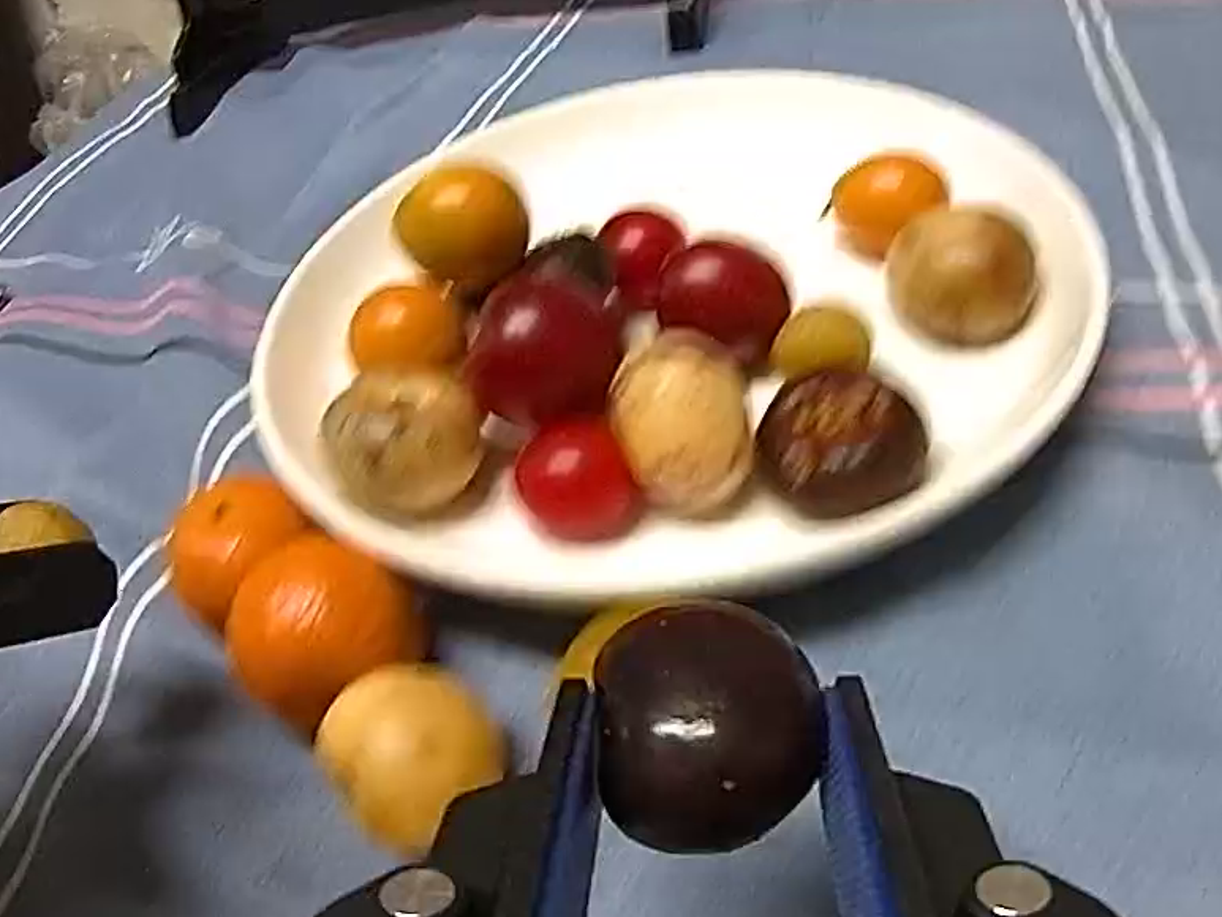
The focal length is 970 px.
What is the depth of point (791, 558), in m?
0.192
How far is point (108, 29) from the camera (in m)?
1.292
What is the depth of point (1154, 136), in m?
0.346
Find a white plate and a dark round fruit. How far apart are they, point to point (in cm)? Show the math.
White plate: pixel (743, 155), depth ≈ 36.0 cm
Dark round fruit: pixel (709, 704), depth ≈ 10.5 cm
Gap in the image plane ≈ 14.5 cm
Depth gap = 36.0 - 10.5 = 25.5 cm
Total distance = √(gap in the image plane² + depth gap²) = √(14.5² + 25.5²) = 29.3 cm
